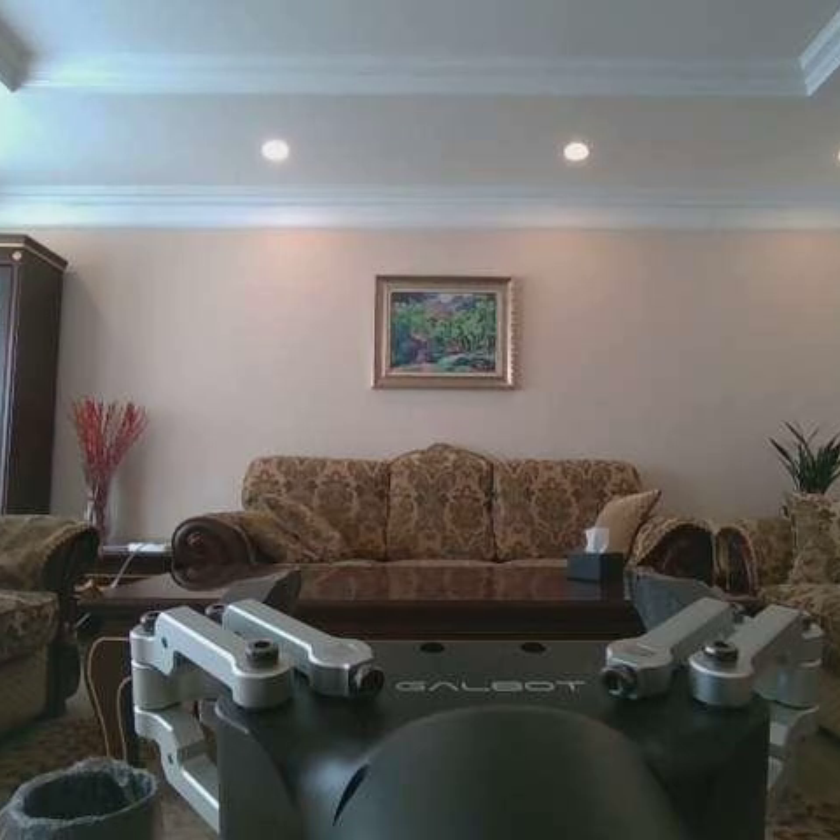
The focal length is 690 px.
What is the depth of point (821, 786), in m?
1.802
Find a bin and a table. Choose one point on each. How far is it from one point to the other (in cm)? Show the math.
Bin: at (79, 804), depth ≈ 124.5 cm
Table: at (408, 597), depth ≈ 174.6 cm
Gap in the image plane ≈ 64.0 cm
Depth gap = 174.6 - 124.5 = 50.1 cm
Straight-line distance = √(gap in the image plane² + depth gap²) = √(64.0² + 50.1²) = 81.3 cm
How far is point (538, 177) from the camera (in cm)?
387.8
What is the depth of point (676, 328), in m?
3.948
